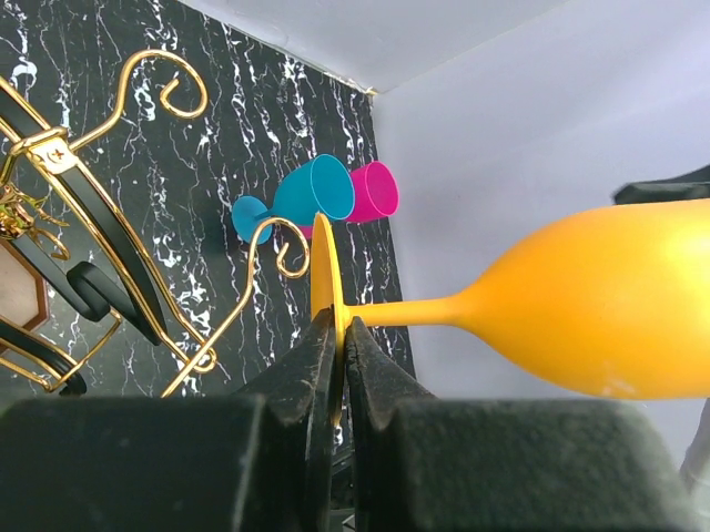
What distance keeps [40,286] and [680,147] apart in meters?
0.882

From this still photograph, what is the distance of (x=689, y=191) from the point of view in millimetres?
276

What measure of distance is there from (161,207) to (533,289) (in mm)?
484

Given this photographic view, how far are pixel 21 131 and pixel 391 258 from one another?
790 mm

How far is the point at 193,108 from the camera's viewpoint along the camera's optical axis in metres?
0.606

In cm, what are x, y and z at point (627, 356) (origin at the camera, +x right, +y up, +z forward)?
(10.2, -3.2, 15.7)

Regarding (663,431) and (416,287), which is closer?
(663,431)

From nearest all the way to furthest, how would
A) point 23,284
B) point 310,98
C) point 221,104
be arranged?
point 23,284 < point 221,104 < point 310,98

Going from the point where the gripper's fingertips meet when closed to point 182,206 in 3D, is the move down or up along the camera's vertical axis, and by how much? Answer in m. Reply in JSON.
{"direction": "up", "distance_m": 0.099}

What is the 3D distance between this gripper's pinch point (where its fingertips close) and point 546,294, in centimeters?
8.2

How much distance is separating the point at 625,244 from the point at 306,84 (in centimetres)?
76.4

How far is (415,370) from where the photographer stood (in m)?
0.940

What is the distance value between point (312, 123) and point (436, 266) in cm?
38.7

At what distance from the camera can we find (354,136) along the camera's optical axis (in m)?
0.913

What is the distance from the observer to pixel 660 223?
161 millimetres

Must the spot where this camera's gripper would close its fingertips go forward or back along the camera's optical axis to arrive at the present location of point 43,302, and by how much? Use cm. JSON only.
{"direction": "forward", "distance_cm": 26.0}

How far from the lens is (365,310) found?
0.157m

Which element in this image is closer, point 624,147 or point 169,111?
point 169,111

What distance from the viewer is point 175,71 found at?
59.4cm

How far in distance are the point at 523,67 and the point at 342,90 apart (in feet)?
1.180

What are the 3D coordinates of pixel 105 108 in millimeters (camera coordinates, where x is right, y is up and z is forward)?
(-284, 190, 506)

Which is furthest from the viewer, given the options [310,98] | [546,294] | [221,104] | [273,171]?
[310,98]

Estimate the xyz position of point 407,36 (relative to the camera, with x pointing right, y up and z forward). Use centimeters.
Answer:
(11.7, 45.1, 83.4)

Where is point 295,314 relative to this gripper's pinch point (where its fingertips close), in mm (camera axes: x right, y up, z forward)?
(-79, -52, 533)

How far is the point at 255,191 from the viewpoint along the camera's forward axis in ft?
2.190

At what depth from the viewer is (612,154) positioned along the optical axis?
0.730 meters

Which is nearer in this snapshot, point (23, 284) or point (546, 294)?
point (546, 294)
